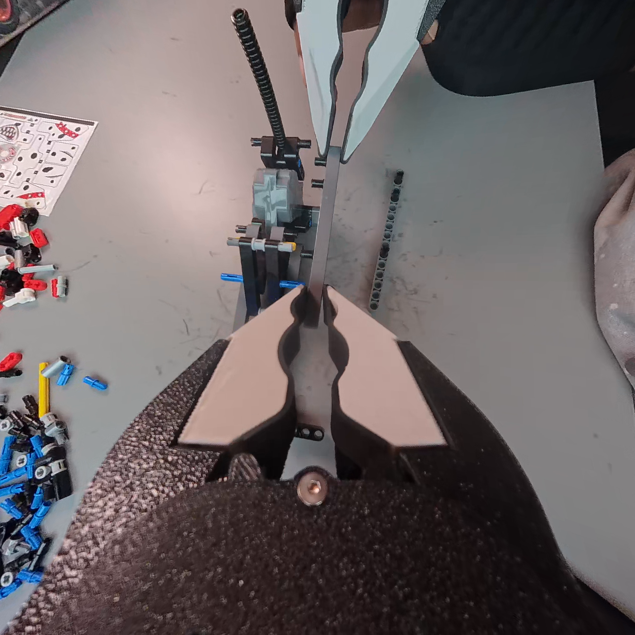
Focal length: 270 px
**From the camera's point of view, which is nearer: the spot at [129, 22] or the spot at [271, 154]?**
The spot at [271, 154] is closest.

**Is the gap between the camera and the spot at [523, 211] smaller than 8 centimetres?**
No

**How far away from the viewer does the spot at [191, 199] sit, in centimeters?**
Maybe 22.9 centimetres.

**Distance from the spot at [46, 393] to the spot at [13, 413], in centimeters?**
I get 2.3 centimetres.

**From the camera, how far is the spot at [594, 54], in centimeters?**
It's about 21.5 centimetres away.

**Depth of the spot at [13, 413] from the viewer, in centimeters?**
Depth: 18.8 centimetres.

